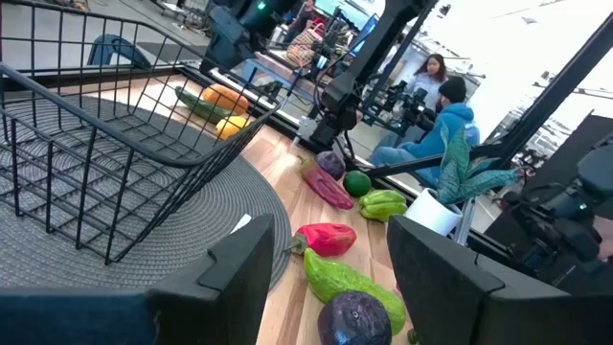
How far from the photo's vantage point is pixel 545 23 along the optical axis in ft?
11.70

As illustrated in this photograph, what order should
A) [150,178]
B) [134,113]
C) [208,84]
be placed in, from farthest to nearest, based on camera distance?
[208,84], [134,113], [150,178]

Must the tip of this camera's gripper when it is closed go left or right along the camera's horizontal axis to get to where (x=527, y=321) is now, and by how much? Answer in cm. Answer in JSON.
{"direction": "right", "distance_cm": 2.5}

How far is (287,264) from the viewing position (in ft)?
1.15

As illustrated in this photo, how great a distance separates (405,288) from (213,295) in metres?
0.06

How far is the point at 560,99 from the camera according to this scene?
61.4 cm

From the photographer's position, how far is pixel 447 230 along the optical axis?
2.159 ft

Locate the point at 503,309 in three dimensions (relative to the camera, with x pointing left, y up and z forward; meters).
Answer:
(-0.035, -0.024, 0.054)

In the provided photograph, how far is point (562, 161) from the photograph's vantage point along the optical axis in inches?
88.89

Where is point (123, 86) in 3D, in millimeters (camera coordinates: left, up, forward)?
(301, 144, 500)

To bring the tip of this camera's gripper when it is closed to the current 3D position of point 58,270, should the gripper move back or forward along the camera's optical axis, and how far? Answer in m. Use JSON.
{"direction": "forward", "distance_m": 0.109}

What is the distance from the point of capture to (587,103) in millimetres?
3326

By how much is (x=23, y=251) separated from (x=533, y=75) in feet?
15.46

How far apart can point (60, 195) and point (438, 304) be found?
12.55 inches

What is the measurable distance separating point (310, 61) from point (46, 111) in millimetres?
1618

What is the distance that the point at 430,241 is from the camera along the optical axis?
0.08 metres

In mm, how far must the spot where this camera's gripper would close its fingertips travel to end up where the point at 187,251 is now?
226

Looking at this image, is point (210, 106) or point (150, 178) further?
point (210, 106)

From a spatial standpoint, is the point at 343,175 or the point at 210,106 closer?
the point at 210,106

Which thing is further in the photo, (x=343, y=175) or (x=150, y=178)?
(x=343, y=175)

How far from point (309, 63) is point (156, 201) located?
1649 millimetres

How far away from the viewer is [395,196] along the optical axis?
58.2cm

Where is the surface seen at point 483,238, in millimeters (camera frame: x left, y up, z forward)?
(-434, -156, 765)

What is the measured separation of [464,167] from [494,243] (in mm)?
297

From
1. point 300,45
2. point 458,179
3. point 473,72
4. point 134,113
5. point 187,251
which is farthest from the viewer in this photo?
point 473,72

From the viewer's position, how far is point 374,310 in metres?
0.27

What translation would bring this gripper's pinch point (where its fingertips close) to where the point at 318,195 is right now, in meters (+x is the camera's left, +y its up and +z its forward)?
(-0.007, -0.017, 0.430)
